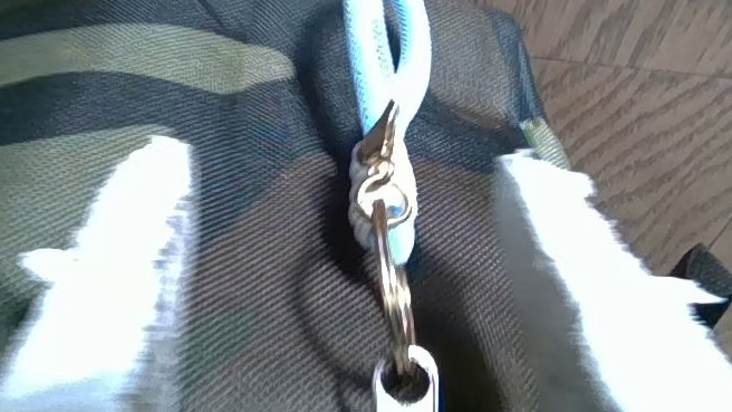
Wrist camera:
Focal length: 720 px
In camera coordinates, the spot at x=728, y=236 has a depth of 313mm.
Of the spot at x=473, y=70 and the spot at x=581, y=101, the camera is closer to the spot at x=473, y=70.
The direct distance between the spot at x=586, y=90 and the spot at x=725, y=9 works out to 47mm.
Along the camera's viewing axis, the spot at x=725, y=9 is 240mm out.
The estimated depth of the spot at x=586, y=90 from the camera is 259mm.
